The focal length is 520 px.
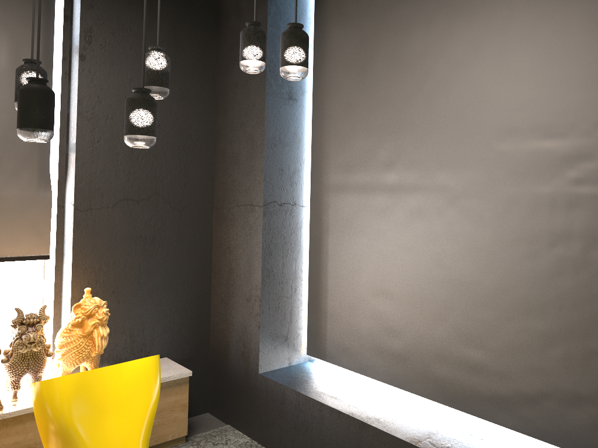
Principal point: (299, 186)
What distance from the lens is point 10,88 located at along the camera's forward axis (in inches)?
138

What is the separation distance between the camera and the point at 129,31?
3811mm

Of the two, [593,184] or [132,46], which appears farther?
[132,46]

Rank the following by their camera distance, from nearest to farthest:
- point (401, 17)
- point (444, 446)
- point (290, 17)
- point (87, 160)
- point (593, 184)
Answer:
1. point (593, 184)
2. point (444, 446)
3. point (401, 17)
4. point (87, 160)
5. point (290, 17)

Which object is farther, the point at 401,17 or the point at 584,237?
the point at 401,17

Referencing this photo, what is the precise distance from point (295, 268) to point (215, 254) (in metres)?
0.72

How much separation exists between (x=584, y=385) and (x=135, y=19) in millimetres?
3656

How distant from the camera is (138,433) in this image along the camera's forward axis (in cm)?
266

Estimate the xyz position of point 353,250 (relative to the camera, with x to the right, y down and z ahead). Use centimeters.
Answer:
(38, 45, 365)

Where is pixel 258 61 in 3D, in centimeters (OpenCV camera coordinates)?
(-195, -602, 2483)

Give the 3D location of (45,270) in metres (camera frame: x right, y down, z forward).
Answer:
(-1.88, 0.62, 3.84)

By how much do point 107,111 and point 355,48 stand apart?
1833 mm

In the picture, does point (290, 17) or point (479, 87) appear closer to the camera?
point (479, 87)

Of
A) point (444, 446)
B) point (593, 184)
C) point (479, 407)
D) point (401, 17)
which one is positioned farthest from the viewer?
point (401, 17)

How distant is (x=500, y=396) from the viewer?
110 inches

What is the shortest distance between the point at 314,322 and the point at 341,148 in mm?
1339

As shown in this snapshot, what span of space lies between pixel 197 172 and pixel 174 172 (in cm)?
20

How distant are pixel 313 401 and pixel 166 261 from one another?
1544 mm

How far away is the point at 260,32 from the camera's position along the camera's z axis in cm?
239

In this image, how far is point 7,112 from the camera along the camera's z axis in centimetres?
348

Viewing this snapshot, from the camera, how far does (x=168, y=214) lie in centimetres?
401

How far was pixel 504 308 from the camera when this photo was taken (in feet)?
9.15

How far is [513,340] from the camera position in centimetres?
274
